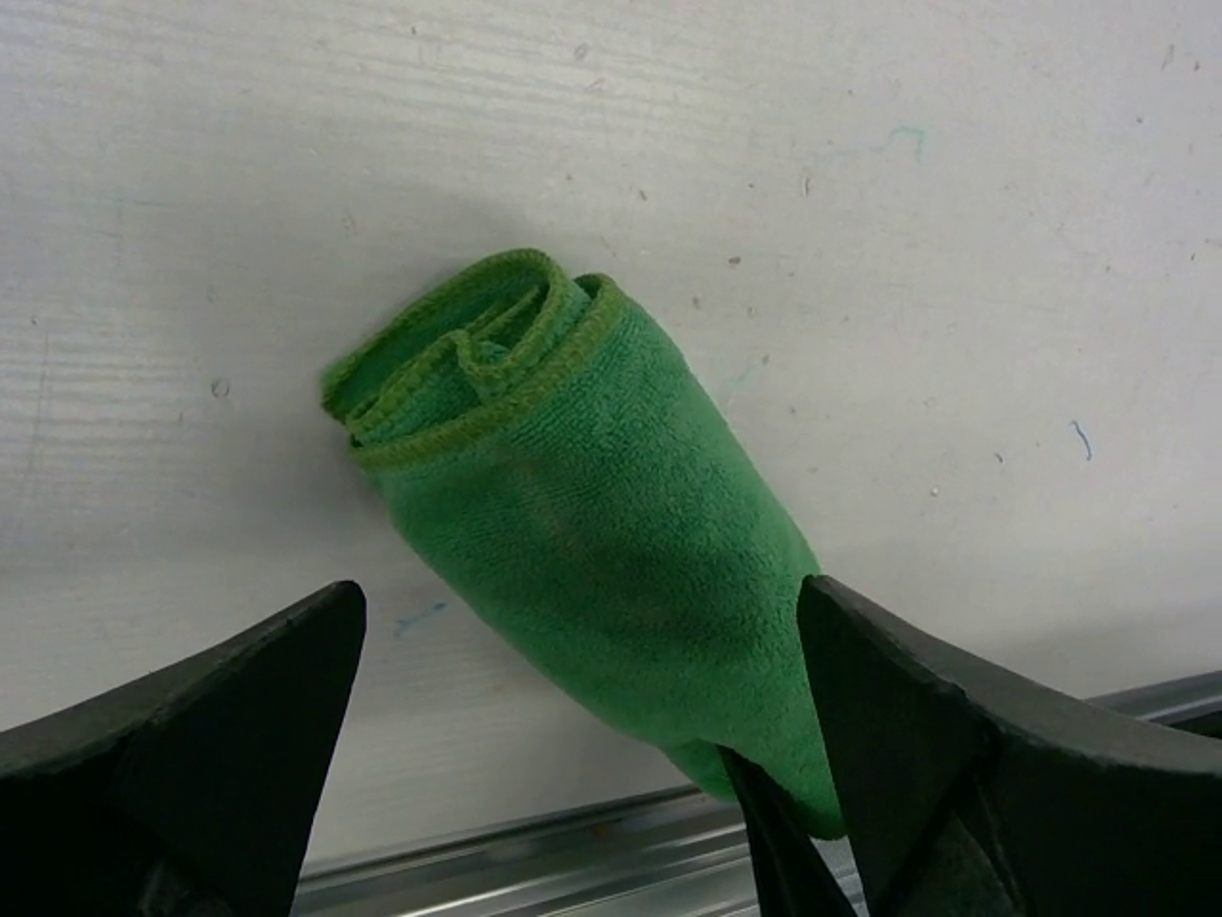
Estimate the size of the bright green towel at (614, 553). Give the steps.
Physical size ≈ 14.0 cm
Endpoints: (435, 287), (756, 764)
Apparent size = √((756 - 435)² + (764 - 287)²) = 575 px
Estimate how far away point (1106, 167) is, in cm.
24.7
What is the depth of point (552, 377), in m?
0.147
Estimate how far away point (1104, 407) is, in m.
0.289
